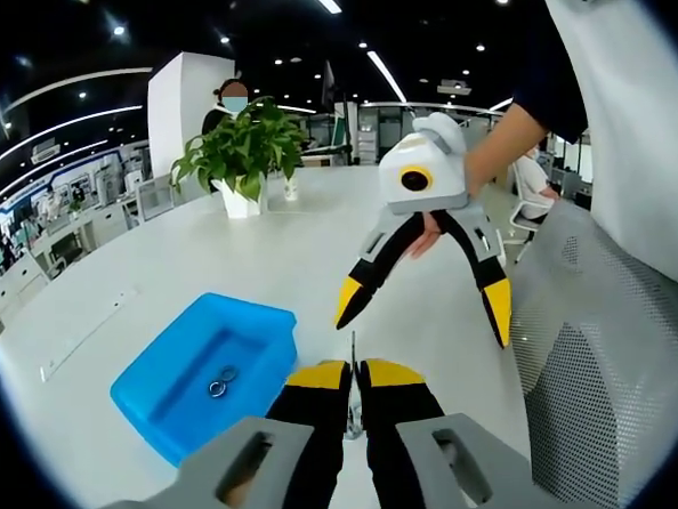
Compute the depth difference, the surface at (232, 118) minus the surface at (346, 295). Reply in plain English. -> by 13.8 inches
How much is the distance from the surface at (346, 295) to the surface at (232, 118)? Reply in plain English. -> Looks like 25.3 inches.
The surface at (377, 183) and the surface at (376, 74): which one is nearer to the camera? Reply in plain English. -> The surface at (377, 183), it seems.
